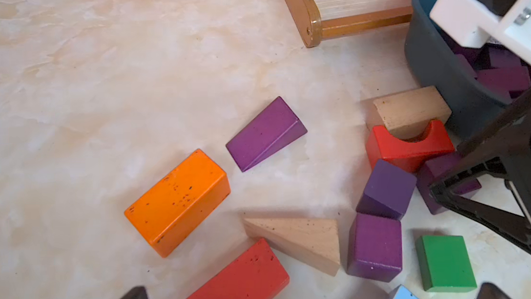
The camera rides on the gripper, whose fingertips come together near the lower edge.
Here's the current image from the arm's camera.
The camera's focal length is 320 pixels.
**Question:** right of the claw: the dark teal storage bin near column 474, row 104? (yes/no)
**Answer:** yes

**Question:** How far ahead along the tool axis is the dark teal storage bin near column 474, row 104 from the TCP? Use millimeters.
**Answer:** 155

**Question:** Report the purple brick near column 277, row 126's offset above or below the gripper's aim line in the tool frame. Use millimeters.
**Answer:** down 34

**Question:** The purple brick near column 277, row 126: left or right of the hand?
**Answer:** left

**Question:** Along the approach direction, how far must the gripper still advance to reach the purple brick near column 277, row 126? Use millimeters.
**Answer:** 161

